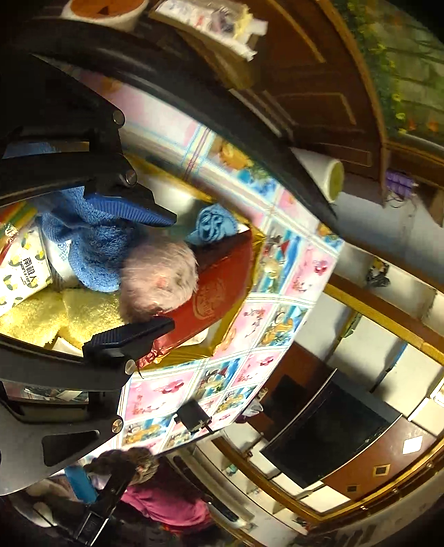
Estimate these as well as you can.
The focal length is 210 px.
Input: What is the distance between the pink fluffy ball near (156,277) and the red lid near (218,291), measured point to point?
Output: 0.09 m
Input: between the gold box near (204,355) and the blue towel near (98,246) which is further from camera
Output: the gold box
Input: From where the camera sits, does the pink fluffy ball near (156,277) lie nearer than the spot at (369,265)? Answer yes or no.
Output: yes
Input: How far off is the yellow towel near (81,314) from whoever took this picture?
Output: 0.12 m
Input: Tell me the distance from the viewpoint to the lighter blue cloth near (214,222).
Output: 0.19 m
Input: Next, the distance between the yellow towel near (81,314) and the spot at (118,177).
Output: 0.10 m
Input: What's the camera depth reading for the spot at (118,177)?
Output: 0.07 m
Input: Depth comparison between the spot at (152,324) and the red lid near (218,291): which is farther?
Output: the red lid near (218,291)
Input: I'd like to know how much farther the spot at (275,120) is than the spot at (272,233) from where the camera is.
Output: 0.68 m
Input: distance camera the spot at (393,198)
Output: 1.04 m
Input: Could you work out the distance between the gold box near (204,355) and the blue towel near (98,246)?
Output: 0.22 m
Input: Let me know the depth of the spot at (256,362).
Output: 0.51 m
